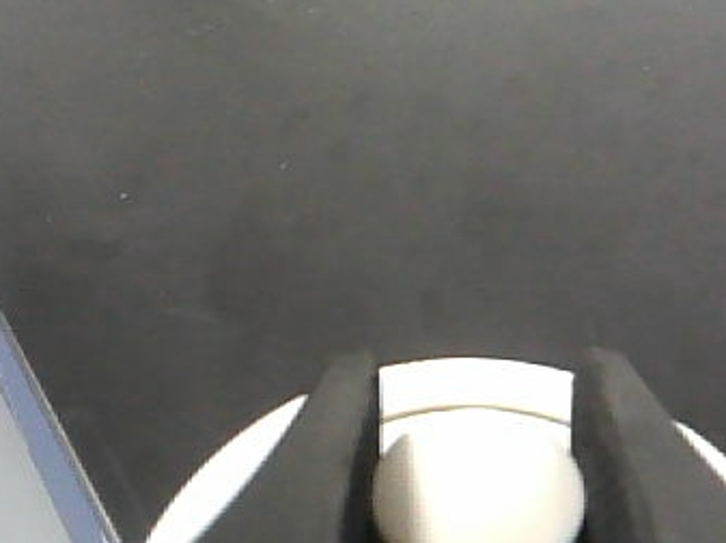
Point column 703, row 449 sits 36 cm from the camera.
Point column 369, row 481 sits 11 cm from the camera.
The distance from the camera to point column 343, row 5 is 60 cm.
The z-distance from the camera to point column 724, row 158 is 49 cm.
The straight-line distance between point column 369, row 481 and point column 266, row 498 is 2 cm.
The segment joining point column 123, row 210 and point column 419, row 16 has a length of 21 cm.
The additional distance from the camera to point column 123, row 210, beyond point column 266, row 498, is 38 cm.
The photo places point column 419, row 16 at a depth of 59 cm.
